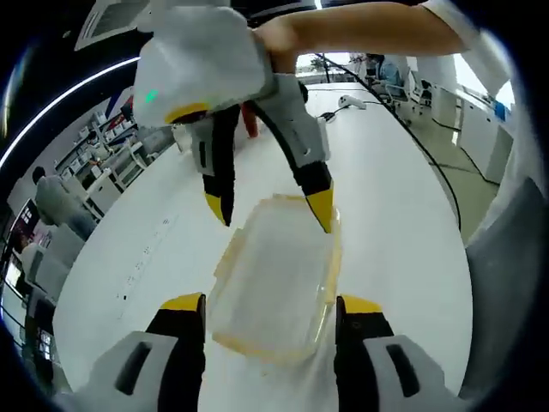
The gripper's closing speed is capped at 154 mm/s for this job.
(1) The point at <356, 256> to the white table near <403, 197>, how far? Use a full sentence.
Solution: Taking depth into account, the point at <356, 256> and the white table near <403, 197> are 152 mm apart.
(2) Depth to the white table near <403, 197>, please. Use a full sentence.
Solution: The image puts the white table near <403, 197> at a depth of 259 mm.
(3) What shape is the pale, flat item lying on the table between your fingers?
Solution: Roughly rectangular
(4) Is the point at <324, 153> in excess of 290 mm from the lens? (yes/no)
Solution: No
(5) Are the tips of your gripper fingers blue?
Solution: No, they're yellow.
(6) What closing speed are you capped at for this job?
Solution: 154 mm/s
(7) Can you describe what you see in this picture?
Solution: A wide-angle view of a room like a lab or office shows a white table with a pale rectangular item on it, a person's arm holding a yellow-tipped gripper above it, and two more yellow-tipped gripper fingers in the foreground.
